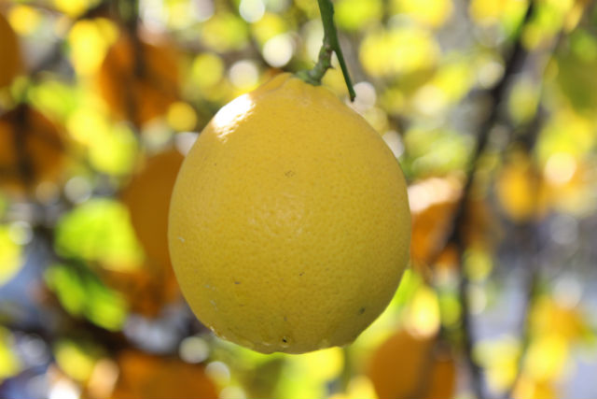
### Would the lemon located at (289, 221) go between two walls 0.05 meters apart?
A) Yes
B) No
B

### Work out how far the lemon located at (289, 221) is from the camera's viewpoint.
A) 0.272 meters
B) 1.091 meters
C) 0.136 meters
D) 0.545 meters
A

